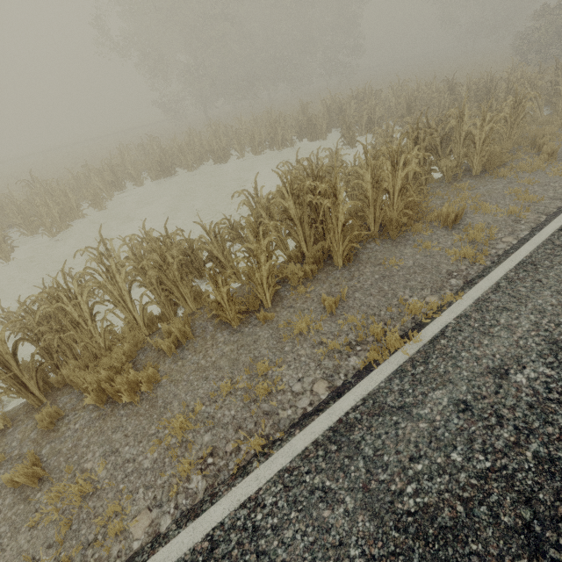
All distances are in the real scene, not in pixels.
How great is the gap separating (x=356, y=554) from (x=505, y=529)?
1.16m

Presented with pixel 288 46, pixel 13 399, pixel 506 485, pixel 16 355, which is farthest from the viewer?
pixel 288 46

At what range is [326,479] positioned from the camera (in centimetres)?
269

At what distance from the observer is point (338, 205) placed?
5.03 m

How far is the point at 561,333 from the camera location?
134 inches

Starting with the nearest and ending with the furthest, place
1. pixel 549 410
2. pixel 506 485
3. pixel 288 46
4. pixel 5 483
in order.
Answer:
1. pixel 506 485
2. pixel 549 410
3. pixel 5 483
4. pixel 288 46

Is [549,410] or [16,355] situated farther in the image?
[16,355]

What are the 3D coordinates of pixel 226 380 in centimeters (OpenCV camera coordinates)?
(-74, 137, 387)

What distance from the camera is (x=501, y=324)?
368cm

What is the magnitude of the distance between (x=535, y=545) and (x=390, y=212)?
539cm

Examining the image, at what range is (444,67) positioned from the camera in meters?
30.2

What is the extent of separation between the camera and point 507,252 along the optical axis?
4.95 metres

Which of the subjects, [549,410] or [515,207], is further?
[515,207]

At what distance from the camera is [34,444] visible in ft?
12.4

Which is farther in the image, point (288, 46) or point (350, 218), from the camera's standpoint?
point (288, 46)

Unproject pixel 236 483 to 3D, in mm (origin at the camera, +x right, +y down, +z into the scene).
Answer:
(-450, 2053, 2850)

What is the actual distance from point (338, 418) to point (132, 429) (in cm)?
269

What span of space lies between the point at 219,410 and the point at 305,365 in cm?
129

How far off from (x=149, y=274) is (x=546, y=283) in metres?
6.72

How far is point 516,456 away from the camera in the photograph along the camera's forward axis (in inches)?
99.2

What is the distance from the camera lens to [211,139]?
51.2 feet
